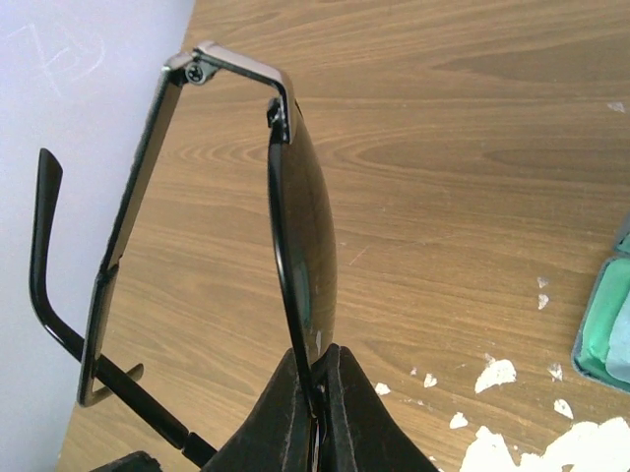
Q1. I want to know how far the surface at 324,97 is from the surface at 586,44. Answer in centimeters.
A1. Approximately 19.5 cm

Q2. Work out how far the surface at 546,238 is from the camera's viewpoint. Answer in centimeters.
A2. Approximately 23.1 cm

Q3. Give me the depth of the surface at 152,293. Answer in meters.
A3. Approximately 0.407 m

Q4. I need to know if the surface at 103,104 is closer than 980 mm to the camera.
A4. Yes

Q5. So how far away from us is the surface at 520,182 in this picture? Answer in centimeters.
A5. Approximately 24.6 cm

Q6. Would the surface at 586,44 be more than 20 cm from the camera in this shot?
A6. Yes

